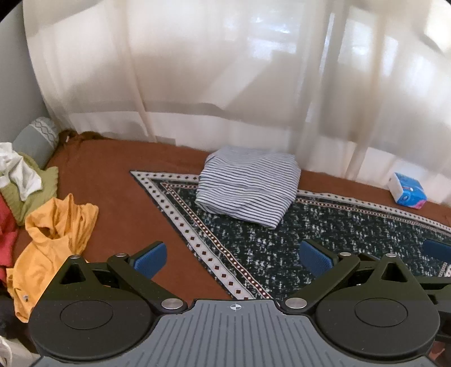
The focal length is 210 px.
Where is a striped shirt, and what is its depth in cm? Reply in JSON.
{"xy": [245, 184], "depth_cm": 46.4}
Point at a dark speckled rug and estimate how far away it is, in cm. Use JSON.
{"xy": [254, 261], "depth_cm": 38.2}
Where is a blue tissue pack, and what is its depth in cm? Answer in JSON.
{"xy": [408, 192], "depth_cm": 46.0}
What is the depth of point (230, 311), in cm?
5.4
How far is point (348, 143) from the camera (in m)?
0.487
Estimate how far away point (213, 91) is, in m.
0.467
